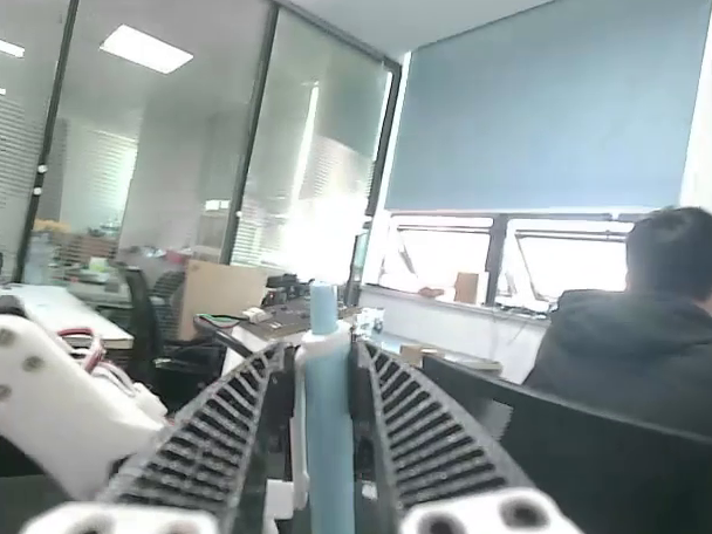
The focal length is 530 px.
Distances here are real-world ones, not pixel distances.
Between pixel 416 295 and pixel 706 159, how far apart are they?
154.4cm

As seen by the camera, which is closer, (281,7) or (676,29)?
(676,29)

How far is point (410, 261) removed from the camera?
3.145 metres

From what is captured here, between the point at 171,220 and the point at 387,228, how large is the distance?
4.161 ft

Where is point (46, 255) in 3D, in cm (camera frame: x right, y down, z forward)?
(-142.5, -5.2, 245.2)

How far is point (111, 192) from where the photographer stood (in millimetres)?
2598

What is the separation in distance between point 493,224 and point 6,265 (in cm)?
229.7

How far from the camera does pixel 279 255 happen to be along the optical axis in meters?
3.109

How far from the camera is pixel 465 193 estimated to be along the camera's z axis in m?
2.823

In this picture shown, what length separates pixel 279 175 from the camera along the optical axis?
121.44 inches

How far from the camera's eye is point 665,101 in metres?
2.128

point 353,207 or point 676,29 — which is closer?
point 676,29

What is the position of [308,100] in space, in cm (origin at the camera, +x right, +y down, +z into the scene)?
(-28.3, -99.6, 316.2)

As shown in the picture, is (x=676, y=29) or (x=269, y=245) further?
(x=269, y=245)

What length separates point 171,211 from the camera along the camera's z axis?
2761 millimetres

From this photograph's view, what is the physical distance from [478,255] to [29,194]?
216.4 centimetres

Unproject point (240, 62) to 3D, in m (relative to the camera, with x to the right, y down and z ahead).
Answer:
(-0.635, -1.126, 2.924)

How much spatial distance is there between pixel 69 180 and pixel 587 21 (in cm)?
251.0

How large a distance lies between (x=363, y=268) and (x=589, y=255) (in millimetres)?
1431

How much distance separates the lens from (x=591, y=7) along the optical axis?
243.2cm

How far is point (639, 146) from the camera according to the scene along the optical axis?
2.178m
